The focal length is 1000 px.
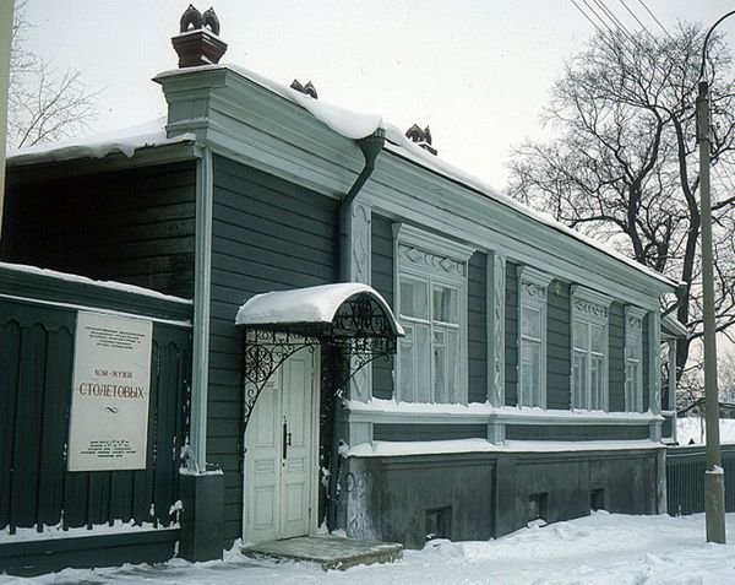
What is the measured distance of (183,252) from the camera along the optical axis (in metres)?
8.77

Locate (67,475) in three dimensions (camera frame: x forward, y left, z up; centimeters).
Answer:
(740, 221, -135)

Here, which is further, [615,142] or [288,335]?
[615,142]

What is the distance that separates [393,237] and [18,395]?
563 cm

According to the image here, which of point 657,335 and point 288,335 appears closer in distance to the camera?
point 288,335

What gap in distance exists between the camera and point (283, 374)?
32.3 ft

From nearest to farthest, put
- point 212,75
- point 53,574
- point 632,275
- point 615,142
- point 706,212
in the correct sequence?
point 53,574, point 212,75, point 706,212, point 632,275, point 615,142

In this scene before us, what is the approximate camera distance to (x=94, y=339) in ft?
25.2

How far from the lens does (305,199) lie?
10.3 m

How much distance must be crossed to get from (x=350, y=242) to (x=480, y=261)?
3.55 meters

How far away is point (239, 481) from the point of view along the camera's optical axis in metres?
9.09

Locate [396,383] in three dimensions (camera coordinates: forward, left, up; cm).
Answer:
(1168, -34, -106)

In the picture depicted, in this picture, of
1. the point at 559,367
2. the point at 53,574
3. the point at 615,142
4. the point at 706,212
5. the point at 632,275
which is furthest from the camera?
the point at 615,142

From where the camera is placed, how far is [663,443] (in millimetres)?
21828

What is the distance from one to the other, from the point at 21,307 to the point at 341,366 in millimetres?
4084

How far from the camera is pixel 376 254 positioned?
1145cm

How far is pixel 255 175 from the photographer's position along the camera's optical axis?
951 cm

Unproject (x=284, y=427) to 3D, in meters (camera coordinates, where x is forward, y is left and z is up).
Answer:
(9.85, 0.81, -1.32)

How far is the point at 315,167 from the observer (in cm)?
1030

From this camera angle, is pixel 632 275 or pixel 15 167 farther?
pixel 632 275

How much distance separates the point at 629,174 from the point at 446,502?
936 inches

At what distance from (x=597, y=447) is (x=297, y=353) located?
29.2 feet

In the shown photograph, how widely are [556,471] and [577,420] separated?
149 centimetres
